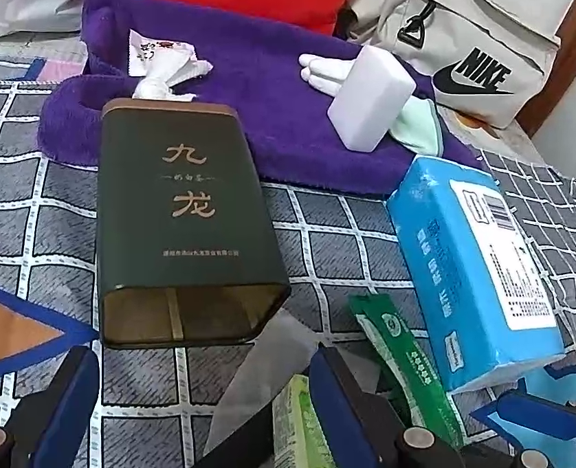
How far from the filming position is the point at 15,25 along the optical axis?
0.914ft

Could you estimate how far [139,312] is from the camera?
0.16 m

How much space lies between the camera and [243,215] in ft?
0.61

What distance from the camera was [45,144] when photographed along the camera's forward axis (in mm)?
228

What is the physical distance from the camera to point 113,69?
266mm

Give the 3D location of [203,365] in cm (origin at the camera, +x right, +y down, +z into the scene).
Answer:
(-4.1, 6.5, 19.9)

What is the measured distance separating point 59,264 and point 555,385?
377 millimetres

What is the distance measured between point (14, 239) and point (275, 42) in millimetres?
326

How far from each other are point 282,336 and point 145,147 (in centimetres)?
11.3

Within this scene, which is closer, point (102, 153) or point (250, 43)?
point (102, 153)

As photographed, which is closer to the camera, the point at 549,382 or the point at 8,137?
the point at 8,137

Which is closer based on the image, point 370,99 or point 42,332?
point 42,332

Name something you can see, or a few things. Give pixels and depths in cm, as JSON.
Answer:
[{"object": "small tissue pack", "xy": [310, 463], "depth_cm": 14.9}, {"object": "purple towel", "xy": [264, 98], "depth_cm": 35.5}, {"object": "dark green tin", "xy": [188, 217], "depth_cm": 17.4}, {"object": "blue tissue pack", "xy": [466, 270], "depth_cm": 24.0}]

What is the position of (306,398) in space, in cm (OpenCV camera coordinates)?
(1.1, 7.4, 18.1)

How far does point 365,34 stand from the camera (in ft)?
1.55

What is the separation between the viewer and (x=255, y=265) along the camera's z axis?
17.2 cm

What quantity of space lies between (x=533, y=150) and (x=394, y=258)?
0.48 meters

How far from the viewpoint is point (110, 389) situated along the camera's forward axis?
0.17 meters
